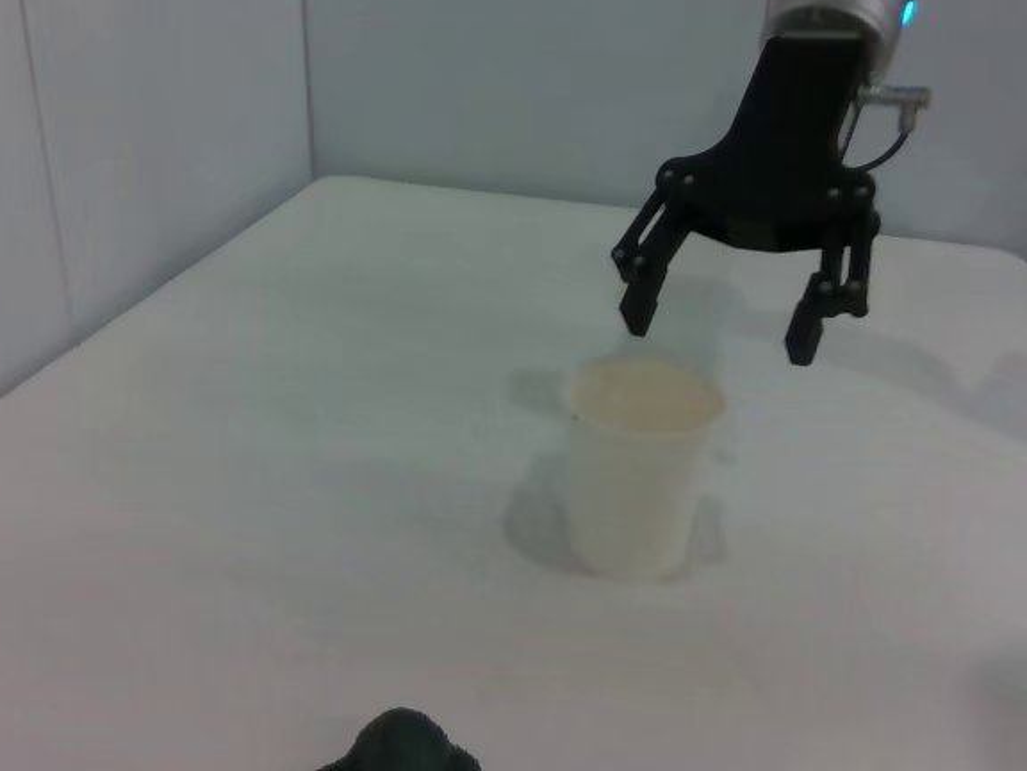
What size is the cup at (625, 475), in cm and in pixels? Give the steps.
Actual size ≈ 9.8 cm
Opposite edges: (601, 574), (655, 359)
Size in pixels = √((655 − 601)² + (574 − 359)²) = 222 px
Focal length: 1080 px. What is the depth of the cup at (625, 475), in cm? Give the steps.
Depth = focal length × actual size / size in pixels = 1080 × 9.8 / 222 = 47.7 cm
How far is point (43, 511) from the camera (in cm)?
51.3
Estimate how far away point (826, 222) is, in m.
0.46
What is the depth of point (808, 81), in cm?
46.8
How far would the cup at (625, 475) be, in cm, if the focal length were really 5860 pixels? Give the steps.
Depth = focal length × actual size / size in pixels = 5860 × 9.8 / 222 = 258.7 cm
